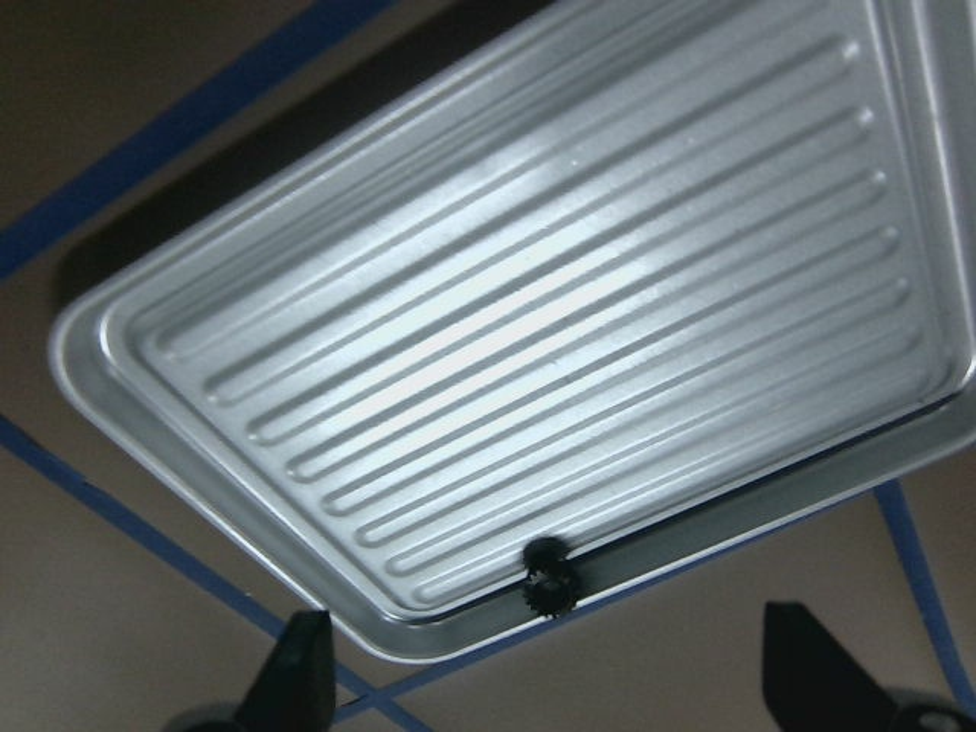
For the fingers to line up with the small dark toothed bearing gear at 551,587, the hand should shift 0.4 inches right.
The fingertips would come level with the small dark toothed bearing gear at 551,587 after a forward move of 4.1 inches.
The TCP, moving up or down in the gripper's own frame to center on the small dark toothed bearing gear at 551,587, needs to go 1.5 inches down.
